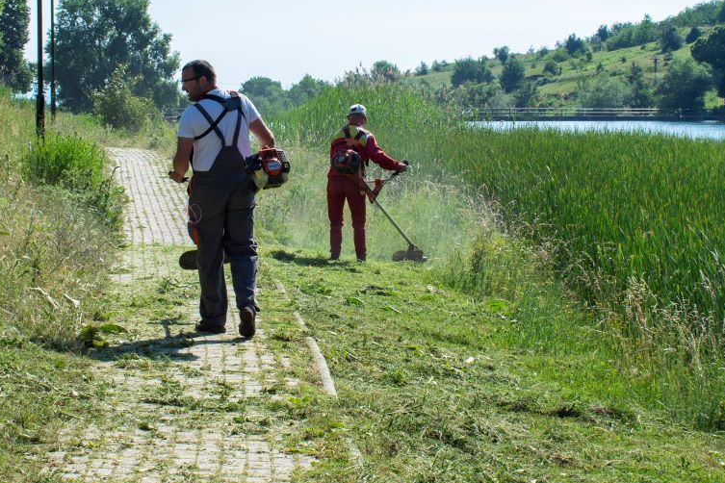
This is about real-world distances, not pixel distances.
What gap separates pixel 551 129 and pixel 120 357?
2723 centimetres

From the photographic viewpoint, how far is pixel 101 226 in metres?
14.1

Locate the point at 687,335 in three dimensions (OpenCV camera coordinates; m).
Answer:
(2.82, 0.80, 10.10)

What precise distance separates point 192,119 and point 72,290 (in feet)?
6.87

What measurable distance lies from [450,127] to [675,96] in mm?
38751

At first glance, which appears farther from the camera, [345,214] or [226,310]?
[345,214]

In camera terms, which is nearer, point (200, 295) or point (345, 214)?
point (200, 295)

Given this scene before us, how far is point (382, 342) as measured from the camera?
990 centimetres

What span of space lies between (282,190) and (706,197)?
26.9 ft

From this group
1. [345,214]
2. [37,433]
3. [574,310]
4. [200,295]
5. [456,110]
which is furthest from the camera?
[456,110]

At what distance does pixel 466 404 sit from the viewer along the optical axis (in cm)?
780

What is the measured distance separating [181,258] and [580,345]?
382 cm

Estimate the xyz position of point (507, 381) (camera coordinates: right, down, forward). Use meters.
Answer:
(1.10, 1.05, 8.88)

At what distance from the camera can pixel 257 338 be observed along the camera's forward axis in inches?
377

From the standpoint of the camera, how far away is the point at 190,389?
7.82 metres

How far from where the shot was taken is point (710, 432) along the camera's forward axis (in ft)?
26.8

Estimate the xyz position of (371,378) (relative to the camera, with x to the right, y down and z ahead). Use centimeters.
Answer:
(6, 97, 840)

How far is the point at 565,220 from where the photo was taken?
52.8 ft

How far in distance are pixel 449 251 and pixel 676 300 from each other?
4721mm

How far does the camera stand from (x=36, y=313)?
8.99 m

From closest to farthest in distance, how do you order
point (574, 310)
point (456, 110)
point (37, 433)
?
point (37, 433) → point (574, 310) → point (456, 110)

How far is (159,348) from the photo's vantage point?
911 cm

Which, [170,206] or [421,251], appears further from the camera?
[170,206]
